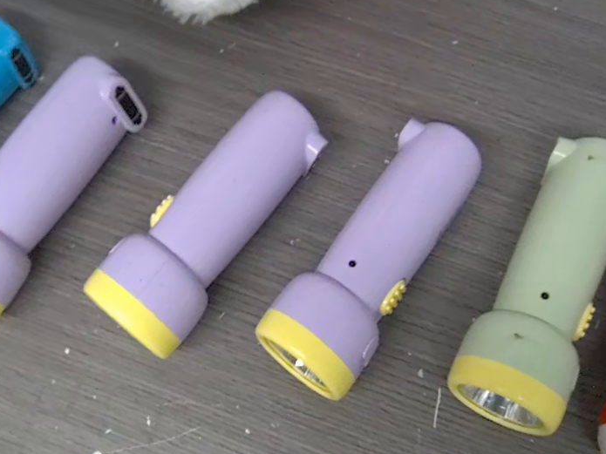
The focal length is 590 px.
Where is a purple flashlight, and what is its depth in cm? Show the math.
Position in the image: (157, 271)
Endpoints: (122, 326), (300, 103)
Size in the image = √((300 − 122)² + (326 − 103)²) = 285 px
Actual size ≈ 11.6 cm
Depth = focal length × actual size / size in the image = 590 × 11.6 / 285 = 24.0 cm
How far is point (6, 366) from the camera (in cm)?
27.1
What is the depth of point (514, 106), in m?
0.289
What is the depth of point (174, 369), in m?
0.267
